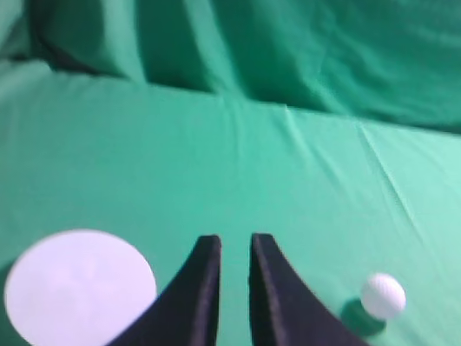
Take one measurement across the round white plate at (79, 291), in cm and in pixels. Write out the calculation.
Real size ~ 11.4 cm
Edge pixels: (21, 335), (129, 244)
Size in pixels = sqrt((129 - 21)**2 + (335 - 244)**2) = 141 px
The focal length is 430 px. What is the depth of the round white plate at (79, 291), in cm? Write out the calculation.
Distance = focal length * real size / size in pixels = 430 * 11.4 / 141 = 34.8 cm
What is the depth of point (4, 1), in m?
0.554
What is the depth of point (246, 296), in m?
0.392
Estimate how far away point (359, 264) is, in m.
0.456
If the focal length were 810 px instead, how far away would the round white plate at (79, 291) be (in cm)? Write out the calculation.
Distance = focal length * real size / size in pixels = 810 * 11.4 / 141 = 65.5 cm
